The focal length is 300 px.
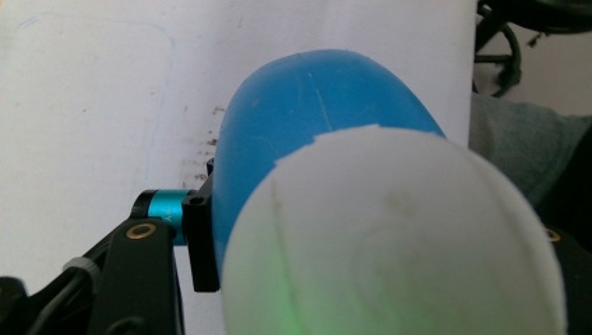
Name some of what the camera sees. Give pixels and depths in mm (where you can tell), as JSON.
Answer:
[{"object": "blue shoulder", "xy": [307, 117]}, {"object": "cap", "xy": [390, 237], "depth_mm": 63}]

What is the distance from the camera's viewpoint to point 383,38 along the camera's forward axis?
0.30m

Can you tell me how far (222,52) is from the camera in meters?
0.31

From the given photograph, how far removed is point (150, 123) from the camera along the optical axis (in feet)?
0.99

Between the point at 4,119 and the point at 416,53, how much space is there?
1.387 feet

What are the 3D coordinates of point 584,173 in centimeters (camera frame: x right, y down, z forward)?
(30.3, 0.6, 31.7)

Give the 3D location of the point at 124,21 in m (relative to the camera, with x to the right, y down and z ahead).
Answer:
(-0.183, -0.156, 0.321)

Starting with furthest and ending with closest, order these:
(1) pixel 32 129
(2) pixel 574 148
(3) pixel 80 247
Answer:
(2) pixel 574 148 → (1) pixel 32 129 → (3) pixel 80 247

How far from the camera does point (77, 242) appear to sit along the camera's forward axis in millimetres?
285

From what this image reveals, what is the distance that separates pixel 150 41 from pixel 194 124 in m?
0.11

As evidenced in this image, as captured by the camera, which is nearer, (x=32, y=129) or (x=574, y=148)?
(x=32, y=129)

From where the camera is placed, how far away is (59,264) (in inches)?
11.12

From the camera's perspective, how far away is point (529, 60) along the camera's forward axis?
38.53 inches

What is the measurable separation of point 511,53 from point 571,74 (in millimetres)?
216

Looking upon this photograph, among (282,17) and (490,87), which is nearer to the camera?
(282,17)

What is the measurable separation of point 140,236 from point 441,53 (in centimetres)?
31.7

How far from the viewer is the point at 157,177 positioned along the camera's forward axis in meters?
0.29

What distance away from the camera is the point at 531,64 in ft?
3.20
